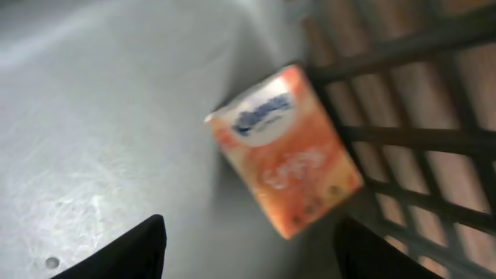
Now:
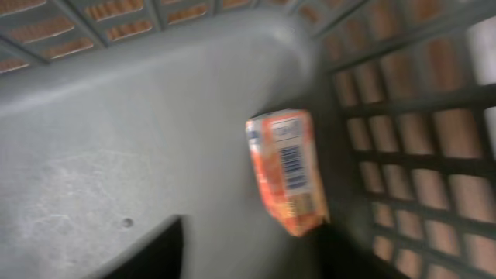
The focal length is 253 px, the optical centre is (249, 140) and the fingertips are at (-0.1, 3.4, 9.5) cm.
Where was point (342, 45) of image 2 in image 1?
out of view
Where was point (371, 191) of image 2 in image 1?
[373, 179]
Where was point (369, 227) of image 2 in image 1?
[378, 223]
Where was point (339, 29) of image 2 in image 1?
out of view
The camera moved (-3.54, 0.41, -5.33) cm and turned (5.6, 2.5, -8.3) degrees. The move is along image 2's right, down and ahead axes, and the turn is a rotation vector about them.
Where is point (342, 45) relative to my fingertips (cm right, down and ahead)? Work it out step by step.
Same point in image 1: out of view, so can't triangulate
Estimated depth ~ 15.1 cm
Right of the camera = (x - centre x) * depth / focal length = (342 - 249) * 15.1 / 253 = 5.6 cm
Down from the camera = (y - centre y) * depth / focal length = (45 - 140) * 15.1 / 253 = -5.7 cm
Offset = (right, down, depth) - fingertips = (5.6, -5.7, 15.1) - (-0.1, 3.4, 9.5) = (5.7, -9.1, 5.6) cm
Between the fingers? no
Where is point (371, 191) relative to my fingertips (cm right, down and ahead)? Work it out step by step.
Same point in image 1: (373, 179)
Lens distortion: small
Corrected for the turn = (373, 179) rotated by (-5.6, -2.5, 8.3) degrees = (354, 221)
Shift in y = 221 - 191 = 30 px
Pixels from centre = 221 - 140 = 81 px
Depth = (focal length * move down - pixels from centre * move ahead) / shift = (253 * 0.41 - 81 * (-5.33)) / 30 = (103.73 - (-431.73)) / 30 = 535.46 / 30 = 17.8 cm
Right of the camera = (x - centre x) * depth / focal length = (371 - 249) * 17.8 / 253 = 8.6 cm
Down from the camera = (y - centre y) * depth / focal length = (191 - 140) * 17.8 / 253 = 3.6 cm
Offset = (right, down, depth) - fingertips = (8.6, 3.6, 17.8) - (-0.1, 3.4, 9.5) = (8.7, 0.2, 8.3) cm
Between the fingers? no
